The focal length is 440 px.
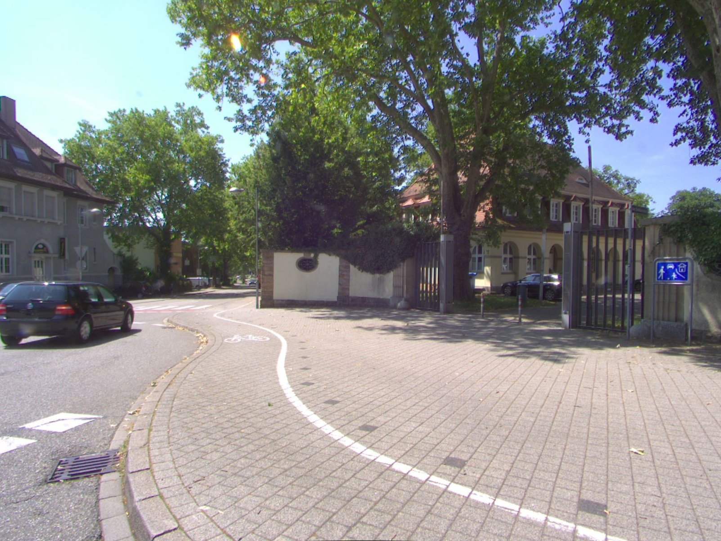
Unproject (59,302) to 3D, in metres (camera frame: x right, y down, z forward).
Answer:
(-6.61, 0.67, 9.70)

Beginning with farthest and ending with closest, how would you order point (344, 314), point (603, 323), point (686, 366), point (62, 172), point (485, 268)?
point (62, 172) > point (485, 268) > point (344, 314) > point (603, 323) > point (686, 366)

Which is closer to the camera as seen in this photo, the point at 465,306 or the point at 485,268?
the point at 465,306

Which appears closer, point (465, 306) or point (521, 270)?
point (465, 306)

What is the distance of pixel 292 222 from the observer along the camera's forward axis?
77.1ft

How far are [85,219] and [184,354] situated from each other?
37056mm

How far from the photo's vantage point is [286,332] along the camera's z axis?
11.7 m

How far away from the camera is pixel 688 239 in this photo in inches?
404

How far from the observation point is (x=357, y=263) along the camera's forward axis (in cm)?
2127

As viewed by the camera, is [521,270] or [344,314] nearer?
[344,314]

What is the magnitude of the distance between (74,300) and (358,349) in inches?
258

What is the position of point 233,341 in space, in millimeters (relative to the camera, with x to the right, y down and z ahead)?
(-2934, 1584, 10203)

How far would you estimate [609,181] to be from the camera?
47843 mm

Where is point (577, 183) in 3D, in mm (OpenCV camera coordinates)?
(17724, -6824, 36236)

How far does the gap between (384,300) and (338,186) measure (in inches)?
235

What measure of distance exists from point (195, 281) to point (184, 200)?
29152mm

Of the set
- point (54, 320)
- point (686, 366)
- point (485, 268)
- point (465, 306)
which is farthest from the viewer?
point (485, 268)

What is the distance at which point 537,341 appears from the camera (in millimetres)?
10468

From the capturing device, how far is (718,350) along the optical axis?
8.89 meters

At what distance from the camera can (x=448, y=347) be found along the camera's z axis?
941 cm

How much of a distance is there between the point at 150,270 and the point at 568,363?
5301 cm

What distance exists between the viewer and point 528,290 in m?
21.1

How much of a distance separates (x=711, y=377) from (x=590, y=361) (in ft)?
5.81
